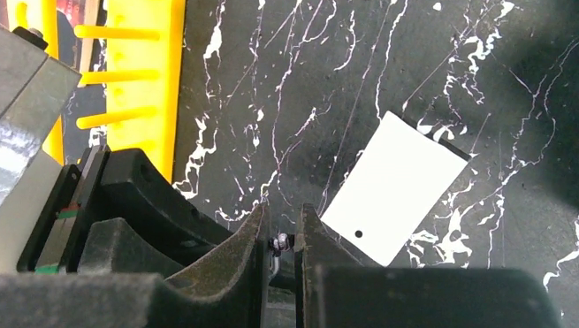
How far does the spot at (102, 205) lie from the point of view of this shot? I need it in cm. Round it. 15
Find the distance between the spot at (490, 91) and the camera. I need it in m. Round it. 0.22
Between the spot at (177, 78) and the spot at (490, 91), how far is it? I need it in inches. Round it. 10
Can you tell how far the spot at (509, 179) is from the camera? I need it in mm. 225
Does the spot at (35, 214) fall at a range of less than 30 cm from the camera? Yes
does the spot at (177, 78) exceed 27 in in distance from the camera No
